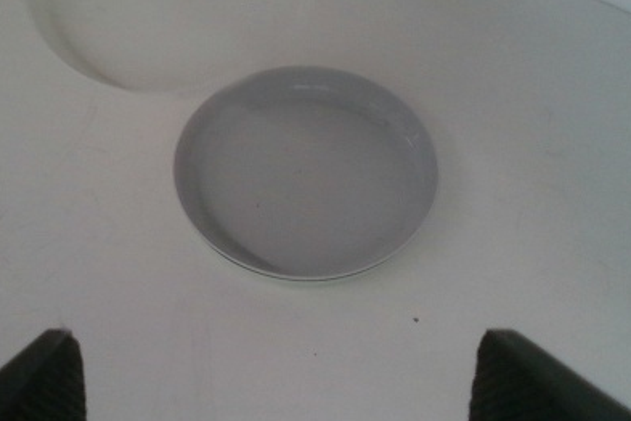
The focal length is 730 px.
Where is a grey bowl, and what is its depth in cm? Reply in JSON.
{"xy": [307, 171], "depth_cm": 52.1}
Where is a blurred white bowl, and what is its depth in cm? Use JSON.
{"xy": [161, 7], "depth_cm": 61.8}
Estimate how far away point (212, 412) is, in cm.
43.6
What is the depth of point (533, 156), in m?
0.526
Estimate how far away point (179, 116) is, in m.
0.558
